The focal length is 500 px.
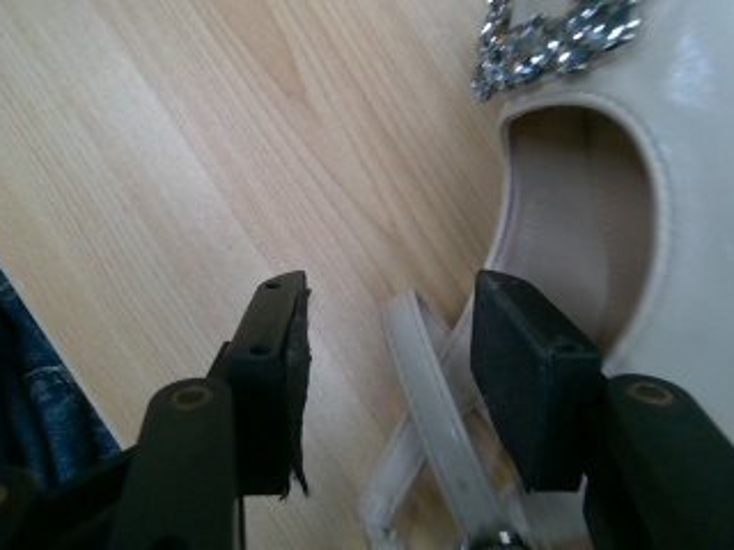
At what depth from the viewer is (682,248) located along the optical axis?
9.0 centimetres

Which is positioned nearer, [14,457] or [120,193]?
[120,193]

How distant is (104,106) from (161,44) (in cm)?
2.8

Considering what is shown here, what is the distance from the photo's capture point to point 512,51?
0.327 ft

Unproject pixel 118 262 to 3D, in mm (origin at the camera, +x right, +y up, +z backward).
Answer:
(-84, 4, -165)

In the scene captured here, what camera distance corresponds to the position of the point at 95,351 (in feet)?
0.552

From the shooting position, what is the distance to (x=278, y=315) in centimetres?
8.4

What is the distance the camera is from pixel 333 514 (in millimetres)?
163

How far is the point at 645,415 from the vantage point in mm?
64

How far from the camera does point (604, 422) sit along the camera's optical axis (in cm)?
6.7

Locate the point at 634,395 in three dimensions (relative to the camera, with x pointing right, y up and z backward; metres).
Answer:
(0.036, -0.016, -0.068)

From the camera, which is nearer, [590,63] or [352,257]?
[590,63]

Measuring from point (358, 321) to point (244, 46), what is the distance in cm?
9.3

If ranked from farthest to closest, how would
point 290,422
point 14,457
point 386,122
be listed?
point 14,457
point 386,122
point 290,422

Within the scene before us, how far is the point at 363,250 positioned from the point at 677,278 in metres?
0.086

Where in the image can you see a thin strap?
(427, 397)

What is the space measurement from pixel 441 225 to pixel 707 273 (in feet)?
0.244

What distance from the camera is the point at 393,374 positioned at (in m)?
0.157
